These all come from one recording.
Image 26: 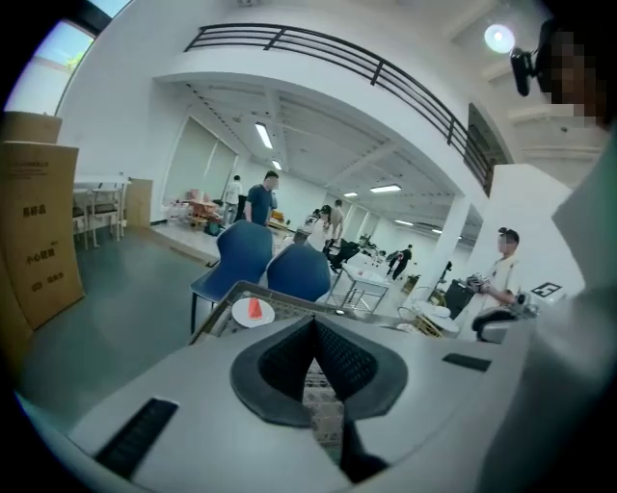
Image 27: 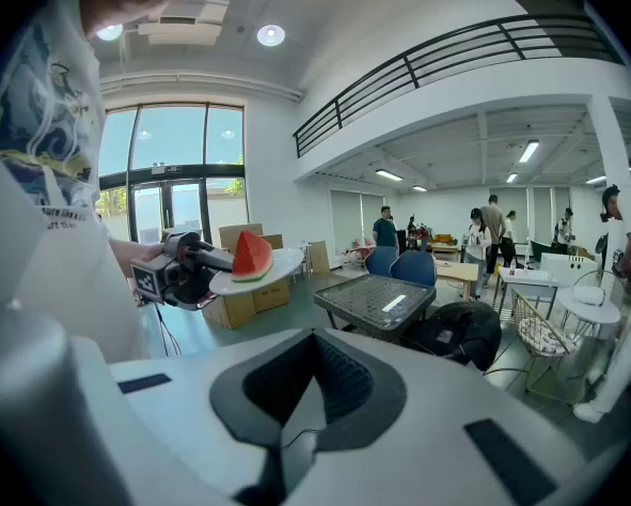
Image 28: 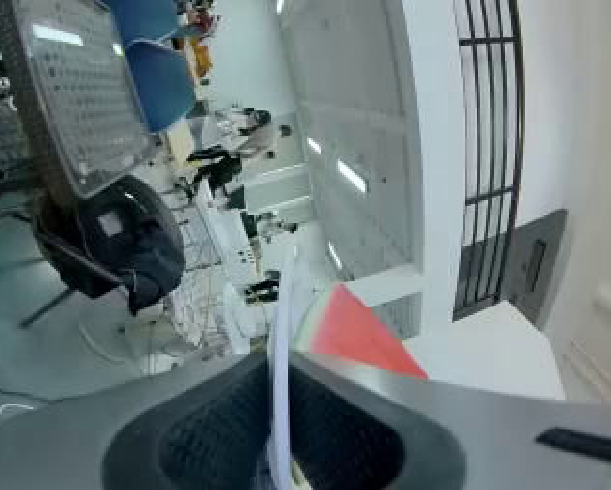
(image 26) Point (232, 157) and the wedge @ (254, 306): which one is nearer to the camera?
wedge @ (254, 306)
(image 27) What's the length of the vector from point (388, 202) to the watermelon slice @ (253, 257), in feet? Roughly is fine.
24
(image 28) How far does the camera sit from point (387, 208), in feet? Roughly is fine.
13
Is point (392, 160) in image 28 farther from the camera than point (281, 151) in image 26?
no
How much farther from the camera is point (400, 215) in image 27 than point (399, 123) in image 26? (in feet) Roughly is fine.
17
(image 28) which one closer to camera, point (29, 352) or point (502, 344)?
point (29, 352)
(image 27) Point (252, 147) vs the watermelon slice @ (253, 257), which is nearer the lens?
watermelon slice @ (253, 257)
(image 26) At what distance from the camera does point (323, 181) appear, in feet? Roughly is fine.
17
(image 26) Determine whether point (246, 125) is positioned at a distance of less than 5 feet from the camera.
no
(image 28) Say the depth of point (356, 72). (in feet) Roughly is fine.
11
